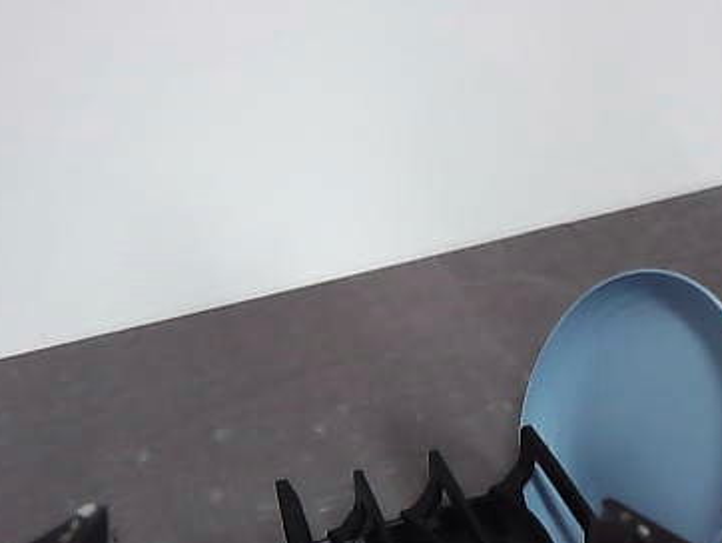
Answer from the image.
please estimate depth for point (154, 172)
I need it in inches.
About 32.8 in.
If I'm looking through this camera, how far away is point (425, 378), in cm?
About 77.3 cm.
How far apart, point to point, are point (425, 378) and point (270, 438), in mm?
About 145 mm.
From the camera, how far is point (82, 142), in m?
About 0.805 m.
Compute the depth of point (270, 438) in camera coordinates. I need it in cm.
About 72.4 cm.
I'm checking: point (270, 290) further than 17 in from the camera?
Yes.
